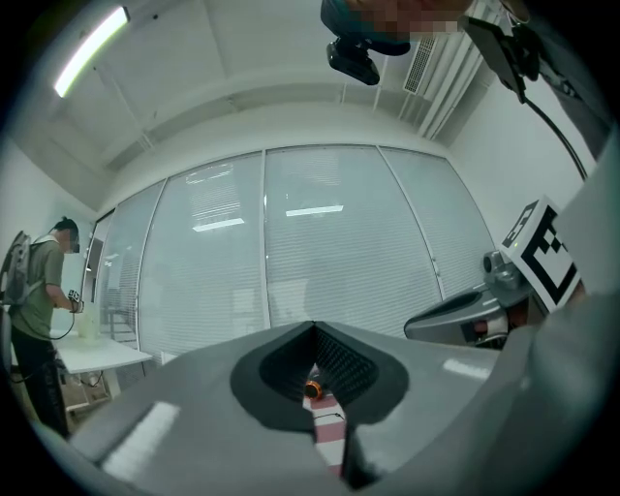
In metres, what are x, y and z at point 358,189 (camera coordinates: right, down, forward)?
(0.351, -0.436, 0.983)

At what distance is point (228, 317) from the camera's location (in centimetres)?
70.4

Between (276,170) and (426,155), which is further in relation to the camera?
(426,155)

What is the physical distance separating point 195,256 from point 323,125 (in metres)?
1.688

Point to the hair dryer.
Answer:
(313, 389)

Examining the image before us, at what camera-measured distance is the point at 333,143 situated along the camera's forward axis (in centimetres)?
113.6

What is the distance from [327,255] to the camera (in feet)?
2.700

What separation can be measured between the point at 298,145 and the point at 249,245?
0.972 meters

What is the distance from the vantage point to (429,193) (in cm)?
99.6

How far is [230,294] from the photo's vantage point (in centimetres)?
74.6

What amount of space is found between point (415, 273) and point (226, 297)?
112.0cm

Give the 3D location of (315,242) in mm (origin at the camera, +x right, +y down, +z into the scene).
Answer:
(29, -40, 848)

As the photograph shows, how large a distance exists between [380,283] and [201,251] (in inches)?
43.68

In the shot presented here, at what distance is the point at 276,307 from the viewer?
2.390 feet

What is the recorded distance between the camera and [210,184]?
1009 millimetres

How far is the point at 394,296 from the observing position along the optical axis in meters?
0.730

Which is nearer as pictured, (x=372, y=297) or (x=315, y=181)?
(x=372, y=297)

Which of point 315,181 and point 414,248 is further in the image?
point 315,181
